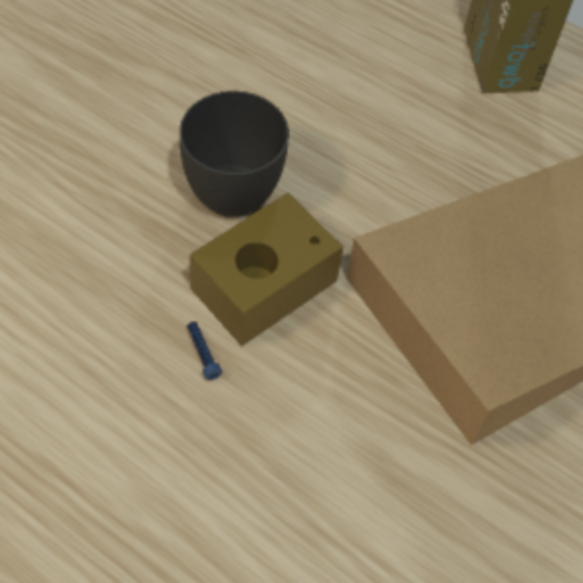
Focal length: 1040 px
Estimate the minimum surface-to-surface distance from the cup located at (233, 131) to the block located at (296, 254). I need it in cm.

approx. 0.9 cm

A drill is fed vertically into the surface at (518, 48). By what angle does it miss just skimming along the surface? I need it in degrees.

approx. 0 degrees

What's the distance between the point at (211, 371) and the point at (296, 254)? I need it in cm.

approx. 7.0 cm

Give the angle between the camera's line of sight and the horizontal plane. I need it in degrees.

approx. 58 degrees

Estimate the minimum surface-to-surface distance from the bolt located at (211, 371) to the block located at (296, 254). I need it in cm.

approx. 1.0 cm

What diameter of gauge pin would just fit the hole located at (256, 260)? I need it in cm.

approx. 2.1 cm

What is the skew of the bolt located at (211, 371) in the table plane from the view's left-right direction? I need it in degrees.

approx. 66 degrees

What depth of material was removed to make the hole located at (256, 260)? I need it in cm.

approx. 2.2 cm

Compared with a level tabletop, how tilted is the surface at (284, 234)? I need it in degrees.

approx. 0 degrees

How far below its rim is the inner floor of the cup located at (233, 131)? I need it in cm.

approx. 4.9 cm

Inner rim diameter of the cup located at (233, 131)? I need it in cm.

approx. 5.3 cm

